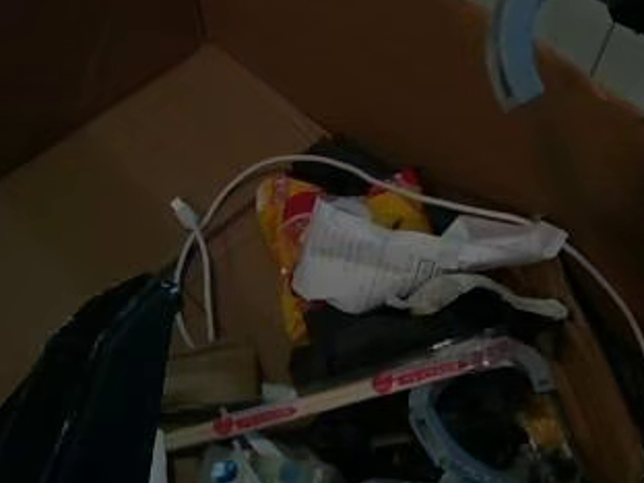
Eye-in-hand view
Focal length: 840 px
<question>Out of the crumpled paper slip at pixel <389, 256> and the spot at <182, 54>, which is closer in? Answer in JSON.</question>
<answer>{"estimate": "crumpled paper slip at pixel <389, 256>"}</answer>
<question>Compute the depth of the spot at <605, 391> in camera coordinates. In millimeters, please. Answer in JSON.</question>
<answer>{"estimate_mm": 422}</answer>
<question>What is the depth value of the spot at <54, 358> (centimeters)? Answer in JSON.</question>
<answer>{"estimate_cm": 8.9}</answer>
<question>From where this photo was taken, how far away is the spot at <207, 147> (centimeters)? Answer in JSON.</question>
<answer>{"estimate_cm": 55.6}</answer>
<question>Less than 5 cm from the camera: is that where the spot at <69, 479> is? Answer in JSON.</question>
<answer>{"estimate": false}</answer>
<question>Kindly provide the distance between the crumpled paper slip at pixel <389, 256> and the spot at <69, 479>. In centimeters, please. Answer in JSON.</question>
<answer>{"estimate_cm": 35.7}</answer>
